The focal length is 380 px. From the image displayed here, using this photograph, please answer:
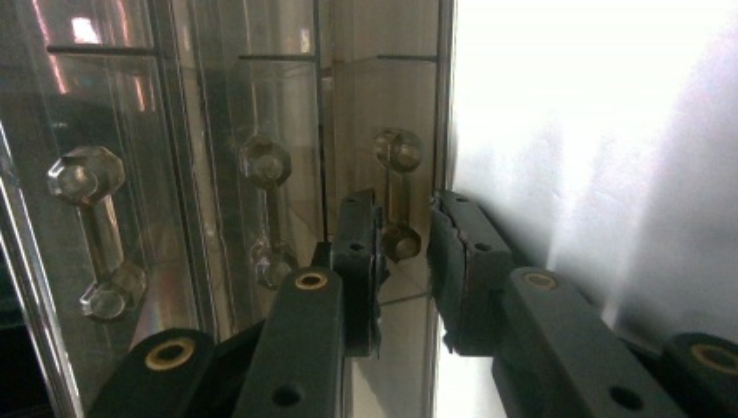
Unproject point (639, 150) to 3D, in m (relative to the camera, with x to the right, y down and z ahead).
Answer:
(0.043, -0.009, 0.059)

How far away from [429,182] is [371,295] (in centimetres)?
3.6

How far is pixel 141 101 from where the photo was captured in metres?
0.069

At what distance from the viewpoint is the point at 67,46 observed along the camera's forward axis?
6.4 centimetres

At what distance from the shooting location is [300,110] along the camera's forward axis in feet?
0.261

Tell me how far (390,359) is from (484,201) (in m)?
0.055

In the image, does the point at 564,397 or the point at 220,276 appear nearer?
the point at 564,397

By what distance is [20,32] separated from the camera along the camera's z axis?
6.3 centimetres

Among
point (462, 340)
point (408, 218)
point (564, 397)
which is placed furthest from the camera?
point (408, 218)

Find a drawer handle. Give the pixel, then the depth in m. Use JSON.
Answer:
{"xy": [397, 194], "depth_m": 0.093}

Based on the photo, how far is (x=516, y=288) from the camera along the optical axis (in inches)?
2.44

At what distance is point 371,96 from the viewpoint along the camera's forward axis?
8.4 centimetres

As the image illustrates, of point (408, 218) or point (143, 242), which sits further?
point (408, 218)

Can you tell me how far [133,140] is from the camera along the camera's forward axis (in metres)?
0.070

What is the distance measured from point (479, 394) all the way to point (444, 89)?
0.078 metres

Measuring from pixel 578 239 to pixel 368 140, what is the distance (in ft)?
0.157

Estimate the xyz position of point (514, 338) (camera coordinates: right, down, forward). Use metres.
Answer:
(0.025, 0.022, 0.063)

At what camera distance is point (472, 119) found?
8.4 cm
